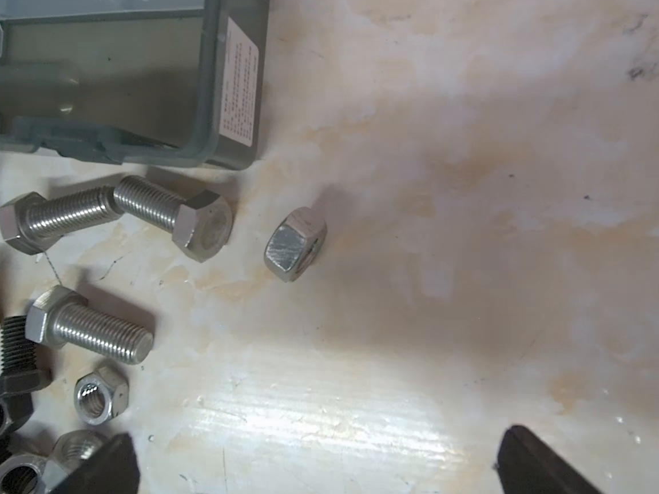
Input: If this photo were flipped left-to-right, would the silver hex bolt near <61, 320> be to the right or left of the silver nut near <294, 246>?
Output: right
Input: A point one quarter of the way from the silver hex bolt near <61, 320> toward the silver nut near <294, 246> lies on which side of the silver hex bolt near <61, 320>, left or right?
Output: right
